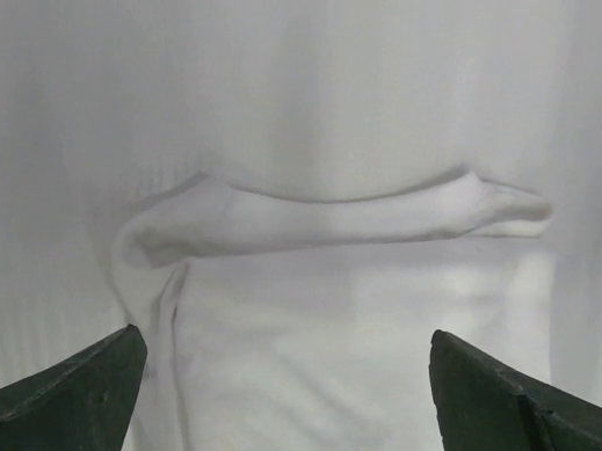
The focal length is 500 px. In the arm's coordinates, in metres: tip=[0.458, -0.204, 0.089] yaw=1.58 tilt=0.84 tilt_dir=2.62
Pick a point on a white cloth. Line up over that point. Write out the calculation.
White cloth: pixel (291, 296)
Going straight down, the gripper lands at: (198, 293)
Gap right in the picture ≈ 0.046 m
Gap up in the picture ≈ -0.005 m
Picture right, in the arm's axes = (cos(yaw), sin(yaw)) = (cos(1.58), sin(1.58)) = (-0.009, 1.000)
Picture up, in the arm's axes = (-sin(yaw), cos(yaw)) = (-1.000, -0.009)
Move = gap right × picture right + gap up × picture up = 0.046 × (-0.009, 1.000) + (-0.005) × (-1.000, -0.009) = (0.005, 0.046) m
Target = tip + move = (0.458, -0.204) + (0.005, 0.046) = (0.463, -0.158) m
Length of the move = √(0.005² + 0.046²) = 0.046 m
Lined up to begin with (within 0.02 m)? 0.046 ≥ 0.02, so no
